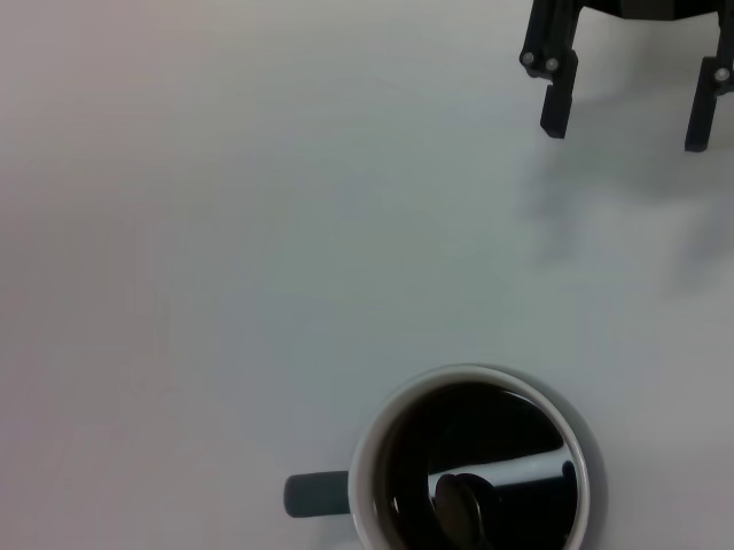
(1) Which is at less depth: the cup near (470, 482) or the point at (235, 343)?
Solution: the cup near (470, 482)
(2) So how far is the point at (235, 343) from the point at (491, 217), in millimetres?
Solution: 148 millimetres
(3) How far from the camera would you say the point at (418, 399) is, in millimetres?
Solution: 311 millimetres
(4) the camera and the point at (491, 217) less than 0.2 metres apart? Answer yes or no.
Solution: no
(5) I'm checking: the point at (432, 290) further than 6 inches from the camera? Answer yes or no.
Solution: yes
